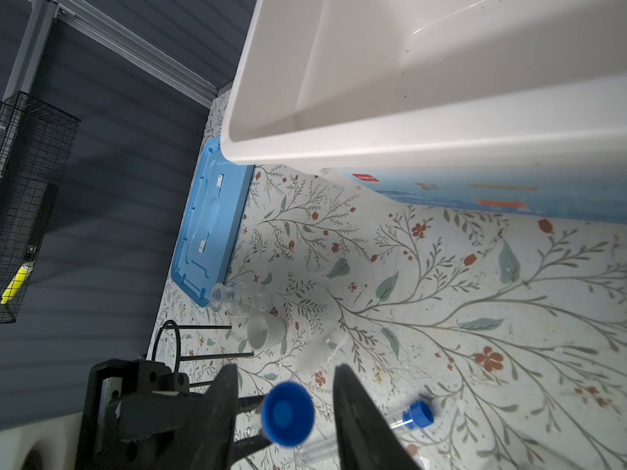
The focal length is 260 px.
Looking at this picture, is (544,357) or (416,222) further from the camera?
(416,222)

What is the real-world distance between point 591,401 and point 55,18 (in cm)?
94.2

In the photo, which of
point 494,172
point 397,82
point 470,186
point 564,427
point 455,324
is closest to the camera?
point 494,172

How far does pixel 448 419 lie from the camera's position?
0.707ft

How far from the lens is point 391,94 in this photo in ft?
0.99

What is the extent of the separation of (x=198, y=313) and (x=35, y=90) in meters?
0.56

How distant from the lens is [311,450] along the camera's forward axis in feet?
0.94

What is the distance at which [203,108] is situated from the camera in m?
0.75

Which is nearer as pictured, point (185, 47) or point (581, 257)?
point (581, 257)

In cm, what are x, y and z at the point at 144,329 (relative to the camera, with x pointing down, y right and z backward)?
(24.6, -47.1, -68.8)

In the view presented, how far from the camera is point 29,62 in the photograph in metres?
0.47

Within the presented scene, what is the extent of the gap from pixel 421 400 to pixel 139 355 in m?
0.75

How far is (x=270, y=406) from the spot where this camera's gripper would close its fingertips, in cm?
1.8

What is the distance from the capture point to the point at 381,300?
269mm

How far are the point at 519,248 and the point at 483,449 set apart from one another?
0.13m

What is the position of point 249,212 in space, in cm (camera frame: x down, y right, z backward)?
(-3.9, -11.9, -46.5)

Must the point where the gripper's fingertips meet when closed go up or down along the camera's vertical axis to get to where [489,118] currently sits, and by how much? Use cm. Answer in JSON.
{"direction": "up", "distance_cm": 7.7}

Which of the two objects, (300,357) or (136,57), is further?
(136,57)

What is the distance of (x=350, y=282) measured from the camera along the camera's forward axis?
297 millimetres

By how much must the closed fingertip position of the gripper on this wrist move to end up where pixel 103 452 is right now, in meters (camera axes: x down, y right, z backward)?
(0.059, -0.099, -0.035)

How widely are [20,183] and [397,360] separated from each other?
0.75m

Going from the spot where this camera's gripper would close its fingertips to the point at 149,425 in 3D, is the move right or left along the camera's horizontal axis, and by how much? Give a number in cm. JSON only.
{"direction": "left", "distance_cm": 7.7}

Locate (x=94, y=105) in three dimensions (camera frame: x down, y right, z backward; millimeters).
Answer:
(-289, -521, -566)

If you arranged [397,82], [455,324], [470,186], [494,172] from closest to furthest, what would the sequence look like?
[494,172], [470,186], [455,324], [397,82]

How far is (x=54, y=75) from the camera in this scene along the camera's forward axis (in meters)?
0.51

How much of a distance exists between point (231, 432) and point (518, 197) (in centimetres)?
17.5

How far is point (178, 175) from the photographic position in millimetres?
716
